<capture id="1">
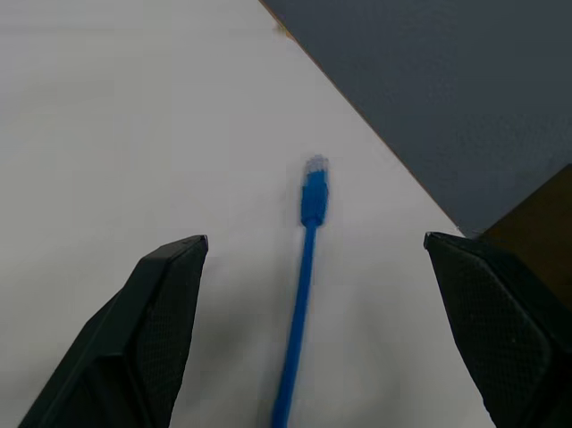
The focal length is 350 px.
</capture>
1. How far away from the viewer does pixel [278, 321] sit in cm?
12.9 cm
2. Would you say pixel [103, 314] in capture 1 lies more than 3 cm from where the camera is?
yes
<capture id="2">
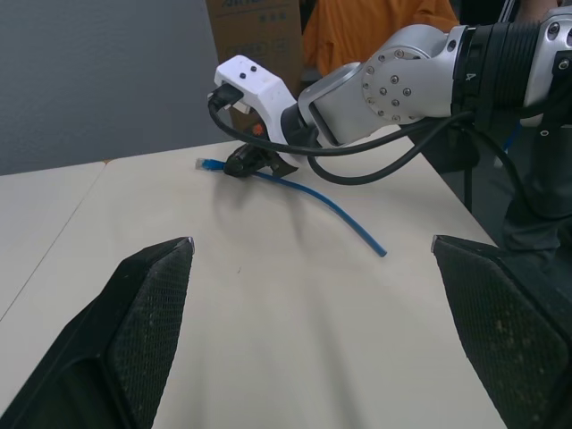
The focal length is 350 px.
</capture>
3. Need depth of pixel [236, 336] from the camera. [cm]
24.3 cm
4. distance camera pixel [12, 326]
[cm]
27.7 cm
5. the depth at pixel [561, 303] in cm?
6.1 cm
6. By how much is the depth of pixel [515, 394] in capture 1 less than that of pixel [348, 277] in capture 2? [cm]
21.2 cm
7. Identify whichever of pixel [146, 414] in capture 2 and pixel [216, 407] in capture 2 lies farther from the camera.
pixel [216, 407] in capture 2
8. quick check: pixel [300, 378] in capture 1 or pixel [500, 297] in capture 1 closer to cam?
pixel [500, 297] in capture 1
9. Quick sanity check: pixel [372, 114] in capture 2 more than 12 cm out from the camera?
yes
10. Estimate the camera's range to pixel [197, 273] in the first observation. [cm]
9.5 cm
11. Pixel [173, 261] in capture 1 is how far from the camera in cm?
7.8 cm
